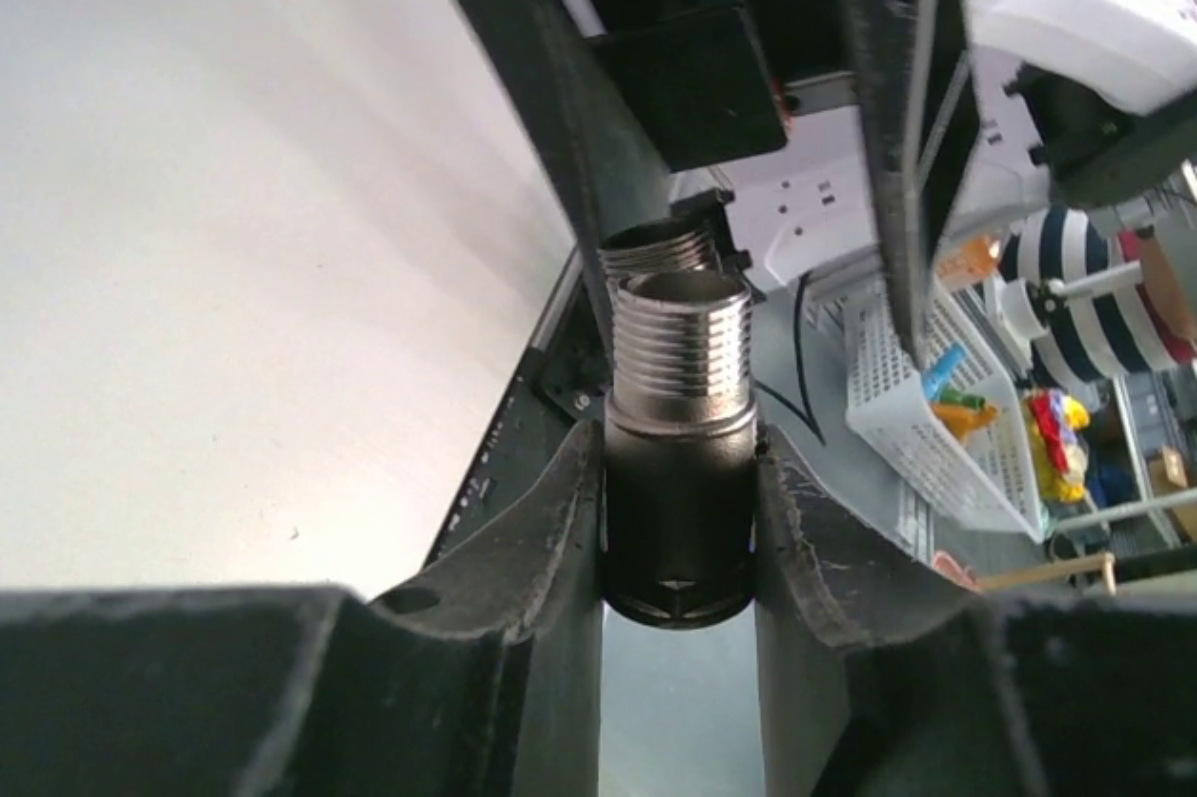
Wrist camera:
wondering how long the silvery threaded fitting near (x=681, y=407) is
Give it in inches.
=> 2.0
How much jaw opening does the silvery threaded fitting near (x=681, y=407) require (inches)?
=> 0.8
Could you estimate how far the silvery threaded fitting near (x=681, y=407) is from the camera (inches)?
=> 4.4
